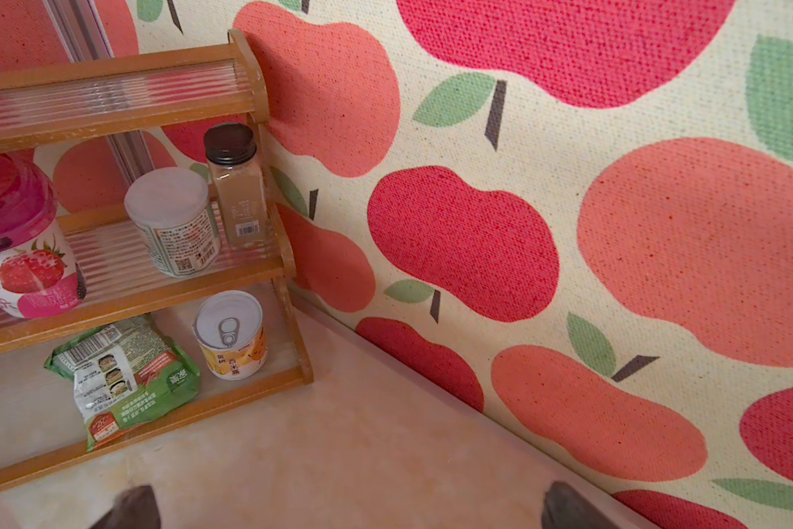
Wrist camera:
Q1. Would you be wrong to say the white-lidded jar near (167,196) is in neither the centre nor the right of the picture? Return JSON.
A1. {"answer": "no"}

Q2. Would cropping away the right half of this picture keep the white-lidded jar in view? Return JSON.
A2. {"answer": "yes"}

